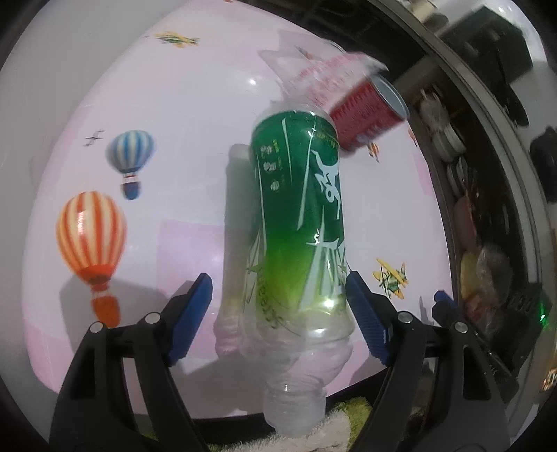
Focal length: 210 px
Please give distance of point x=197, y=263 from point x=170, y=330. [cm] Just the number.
6.8
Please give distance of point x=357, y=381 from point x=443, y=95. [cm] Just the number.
129.9
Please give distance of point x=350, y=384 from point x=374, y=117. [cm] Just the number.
25.4
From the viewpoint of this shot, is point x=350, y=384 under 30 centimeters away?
yes
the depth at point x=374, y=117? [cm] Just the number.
17.3
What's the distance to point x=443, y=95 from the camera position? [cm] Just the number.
74.0
